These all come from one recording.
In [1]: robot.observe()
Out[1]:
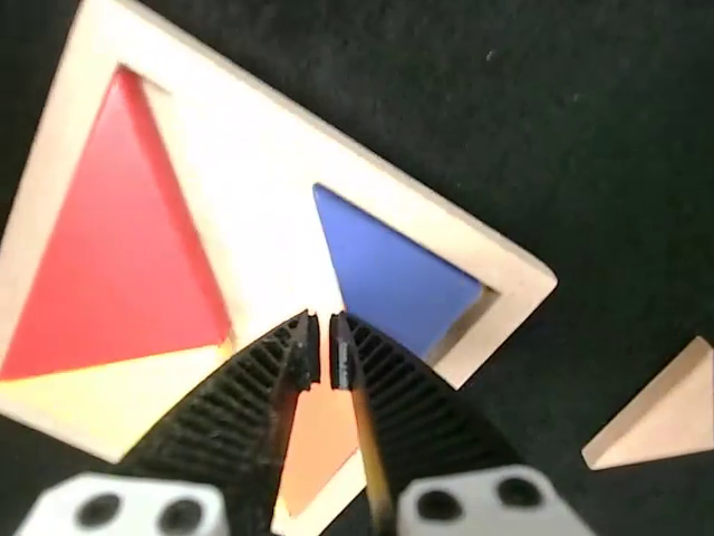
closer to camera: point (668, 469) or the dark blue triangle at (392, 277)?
the dark blue triangle at (392, 277)
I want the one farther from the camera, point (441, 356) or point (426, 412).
point (441, 356)
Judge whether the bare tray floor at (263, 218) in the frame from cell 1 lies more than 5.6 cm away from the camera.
yep
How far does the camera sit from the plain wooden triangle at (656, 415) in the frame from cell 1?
14.5 cm
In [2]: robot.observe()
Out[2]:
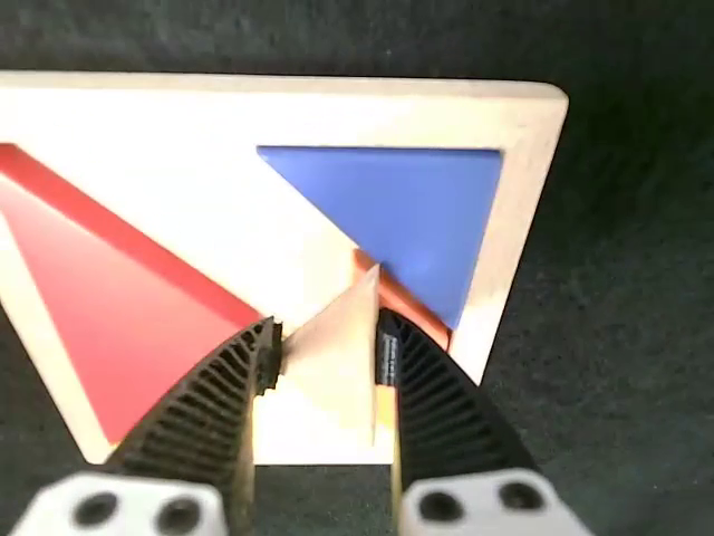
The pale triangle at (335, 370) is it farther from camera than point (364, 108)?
yep
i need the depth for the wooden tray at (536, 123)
10.2 cm
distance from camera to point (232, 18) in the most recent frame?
8.9 cm
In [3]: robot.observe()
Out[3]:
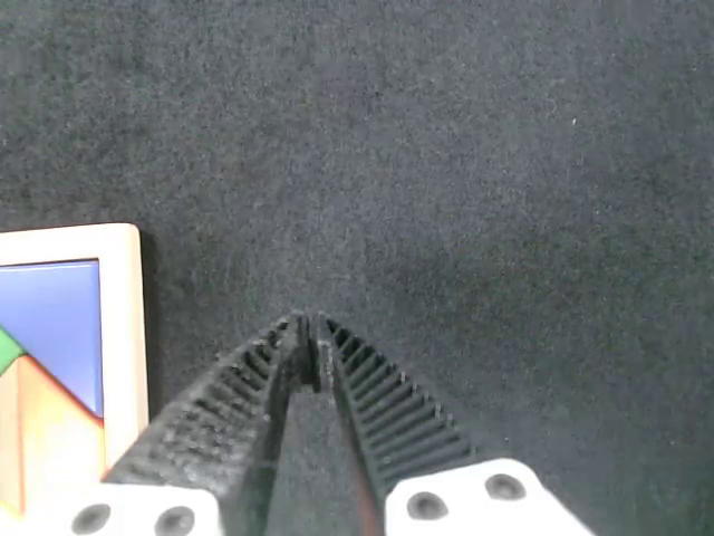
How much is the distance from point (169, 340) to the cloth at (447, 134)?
11.5 cm
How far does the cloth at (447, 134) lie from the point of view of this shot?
17.0 cm
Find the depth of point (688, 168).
16.9 cm
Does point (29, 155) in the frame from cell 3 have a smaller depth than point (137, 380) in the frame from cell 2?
nope
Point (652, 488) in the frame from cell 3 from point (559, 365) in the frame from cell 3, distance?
4.8 cm
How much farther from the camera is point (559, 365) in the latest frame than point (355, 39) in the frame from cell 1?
5.7 cm
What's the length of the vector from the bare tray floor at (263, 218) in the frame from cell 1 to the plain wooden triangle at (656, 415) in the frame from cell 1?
12.4 cm
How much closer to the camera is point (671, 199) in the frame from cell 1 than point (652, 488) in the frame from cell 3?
4.1 cm
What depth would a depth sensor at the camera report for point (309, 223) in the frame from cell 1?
12.8 cm
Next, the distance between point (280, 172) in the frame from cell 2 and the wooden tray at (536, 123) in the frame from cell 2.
5.4 cm
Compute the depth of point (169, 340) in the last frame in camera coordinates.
16.5 cm
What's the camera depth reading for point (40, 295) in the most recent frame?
16.0 cm
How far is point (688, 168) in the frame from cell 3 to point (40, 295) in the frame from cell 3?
21.6 cm
